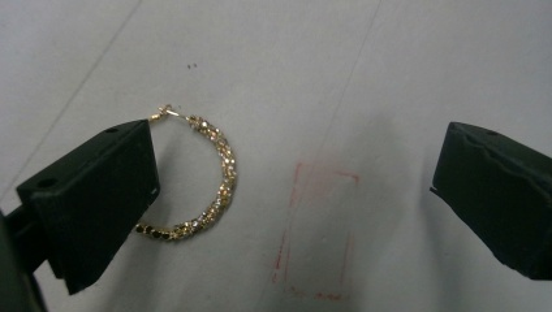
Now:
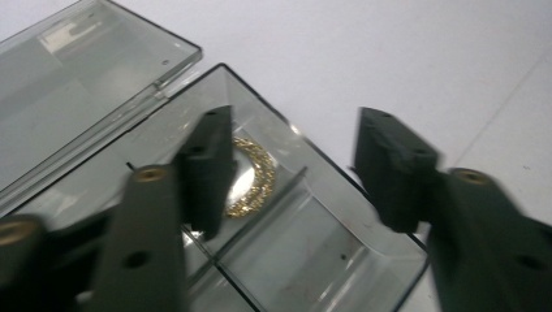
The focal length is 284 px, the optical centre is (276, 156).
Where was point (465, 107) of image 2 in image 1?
[86, 11]
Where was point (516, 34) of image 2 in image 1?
out of view
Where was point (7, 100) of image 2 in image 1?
out of view
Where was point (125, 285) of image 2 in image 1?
on the gripper
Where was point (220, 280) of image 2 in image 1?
out of view
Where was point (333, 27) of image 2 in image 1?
out of view
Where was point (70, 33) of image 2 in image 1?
out of view
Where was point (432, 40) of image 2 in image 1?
out of view
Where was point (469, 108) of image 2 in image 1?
[93, 12]
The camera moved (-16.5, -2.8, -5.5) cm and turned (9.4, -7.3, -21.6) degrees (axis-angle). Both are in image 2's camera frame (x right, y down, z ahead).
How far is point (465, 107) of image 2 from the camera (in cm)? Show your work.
Match in image 1: (86, 11)
Lens distortion: small
Without the rotation = (86, 11) rotated by (-9.4, 7.3, 21.6) degrees = (194, 27)
Parallax in x = 194 - 465 = -271 px
Pixels from centre = 194 - 276 = -82 px
Depth = (focal length × move right - pixels from centre × move ahead) / parallax = (284 × (-16.5) - (-82) × (-5.5)) / (-271) = (-4686 - 451) / (-271) = -5137 / (-271) = 19.0 cm
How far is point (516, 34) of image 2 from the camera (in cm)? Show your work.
Match in image 1: out of view, so can't triangulate
Estimated depth ≈ 21.8 cm
